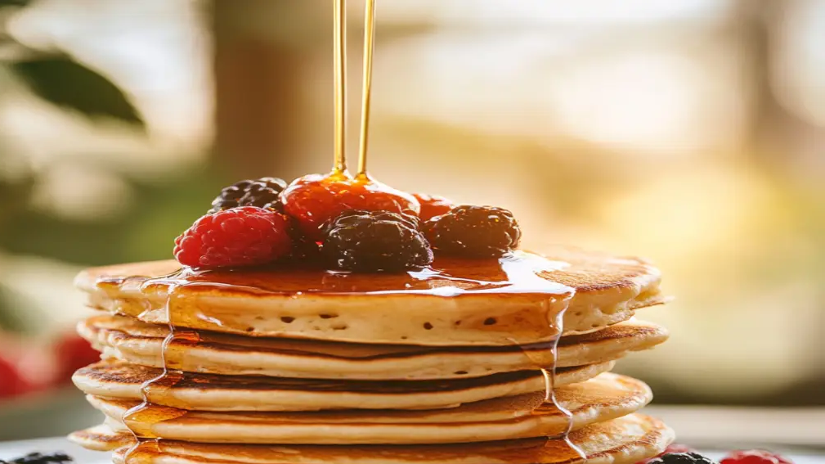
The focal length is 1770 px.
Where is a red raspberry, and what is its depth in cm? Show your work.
Location: (340, 200)
Opposite edges: (280, 200), (414, 197)
Apparent size = √((414 - 280)² + (200 - 197)²) = 134 px
True size ≈ 2.8 cm
Depth = focal length × true size / apparent size = 1770 × 2.8 / 134 = 37.0 cm
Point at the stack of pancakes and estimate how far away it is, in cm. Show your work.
Location: (374, 388)
Opposite edges: (80, 388), (649, 393)
Apparent size = √((649 - 80)² + (393 - 388)²) = 569 px
True size ≈ 11.1 cm
Depth = focal length × true size / apparent size = 1770 × 11.1 / 569 = 34.5 cm
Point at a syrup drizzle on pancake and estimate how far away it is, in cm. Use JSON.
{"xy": [151, 444], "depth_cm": 35.7}
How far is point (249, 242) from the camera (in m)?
0.358
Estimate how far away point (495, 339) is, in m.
0.339
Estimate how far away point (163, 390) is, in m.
0.353
